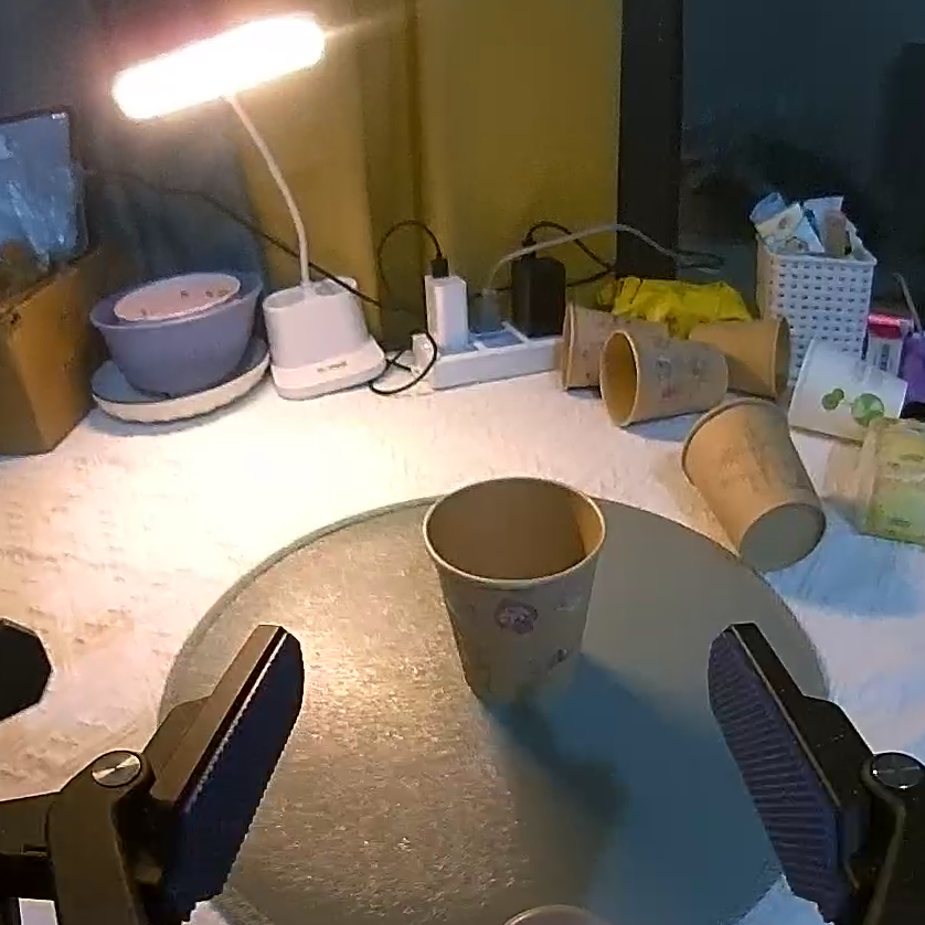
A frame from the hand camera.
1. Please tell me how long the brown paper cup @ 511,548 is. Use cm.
The object referred to as the brown paper cup @ 511,548 is roughly 9.1cm long.
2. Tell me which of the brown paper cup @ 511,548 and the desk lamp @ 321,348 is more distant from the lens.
Checking the brown paper cup @ 511,548 against the desk lamp @ 321,348, the farther from the camera turns out to be the desk lamp.
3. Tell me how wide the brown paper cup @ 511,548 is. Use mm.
The brown paper cup @ 511,548 has a width of 61mm.
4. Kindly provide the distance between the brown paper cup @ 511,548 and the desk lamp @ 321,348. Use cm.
The desk lamp @ 321,348 lies at a distance from the brown paper cup @ 511,548 of about 37.5cm.
